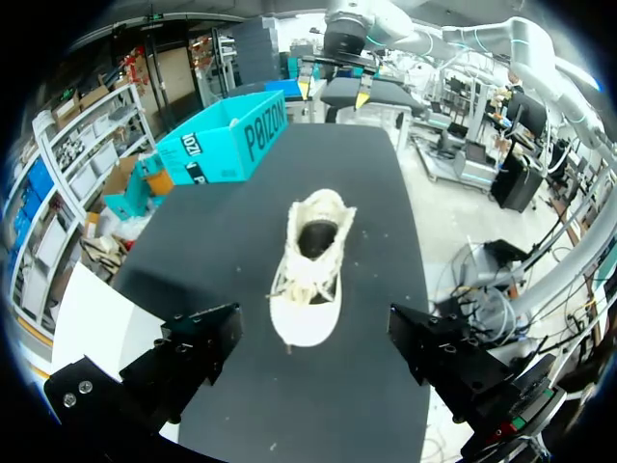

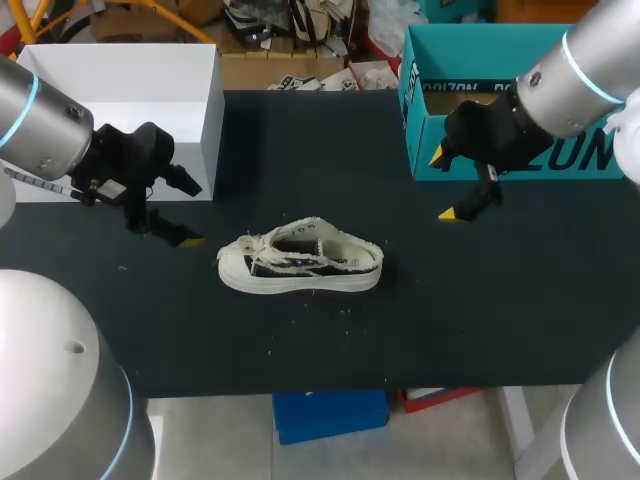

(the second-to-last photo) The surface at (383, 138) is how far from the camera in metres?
0.632 m or so.
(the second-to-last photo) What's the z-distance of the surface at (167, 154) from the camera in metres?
It's about 0.424 m away.
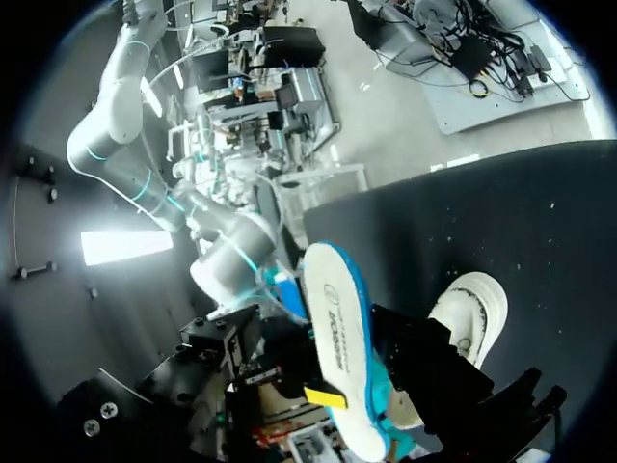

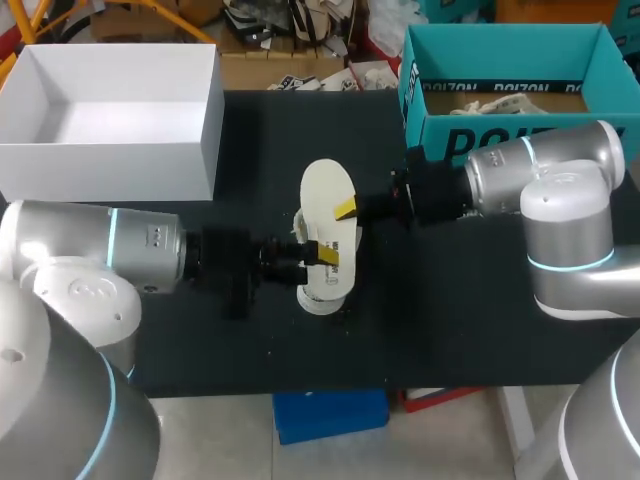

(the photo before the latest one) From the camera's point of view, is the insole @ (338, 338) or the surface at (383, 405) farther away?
Probably the surface at (383, 405).
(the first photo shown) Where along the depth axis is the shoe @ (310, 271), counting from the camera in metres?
About 0.236 m.
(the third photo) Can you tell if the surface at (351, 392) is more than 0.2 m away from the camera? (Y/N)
N.
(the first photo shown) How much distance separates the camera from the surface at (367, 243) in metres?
I'd estimate 0.356 m.
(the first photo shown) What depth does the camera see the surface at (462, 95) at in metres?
Close to 2.247 m.
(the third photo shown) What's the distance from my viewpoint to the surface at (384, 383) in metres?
Its depth is about 0.360 m.
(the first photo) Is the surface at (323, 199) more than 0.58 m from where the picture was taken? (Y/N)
N.
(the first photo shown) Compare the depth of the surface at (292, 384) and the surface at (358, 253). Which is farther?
Farther: the surface at (358, 253)
